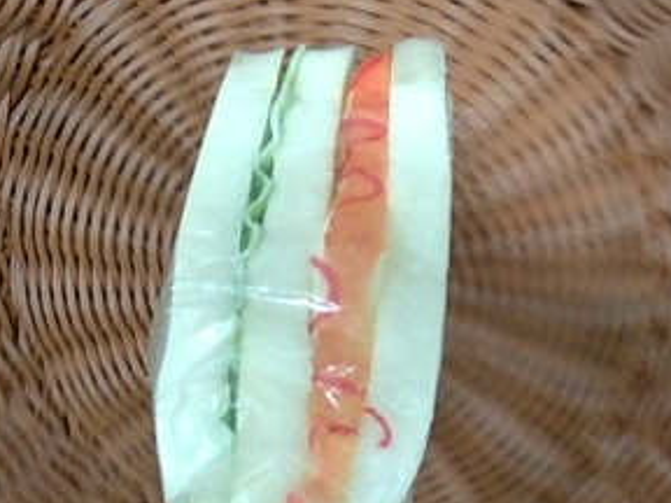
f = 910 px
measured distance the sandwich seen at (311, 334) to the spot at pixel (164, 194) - 15.8 cm.
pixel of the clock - Not in this picture.
